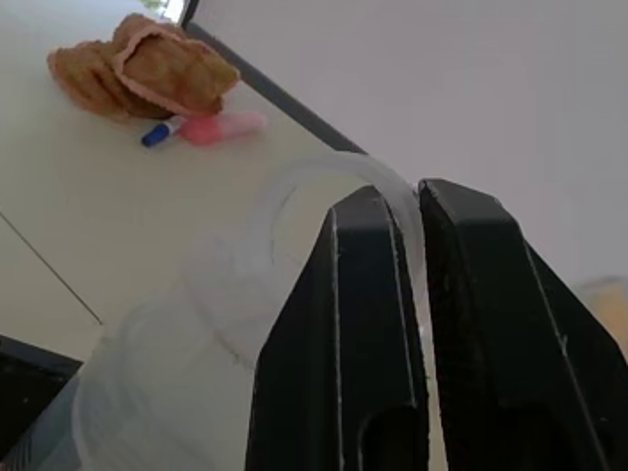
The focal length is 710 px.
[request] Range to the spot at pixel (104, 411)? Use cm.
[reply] It's 12.7 centimetres away.
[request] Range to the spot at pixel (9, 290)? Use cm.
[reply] About 39.8 centimetres.
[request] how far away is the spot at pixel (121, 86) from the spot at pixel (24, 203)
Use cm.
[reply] approx 15.2 centimetres
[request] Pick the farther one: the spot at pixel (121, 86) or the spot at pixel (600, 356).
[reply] That would be the spot at pixel (121, 86).
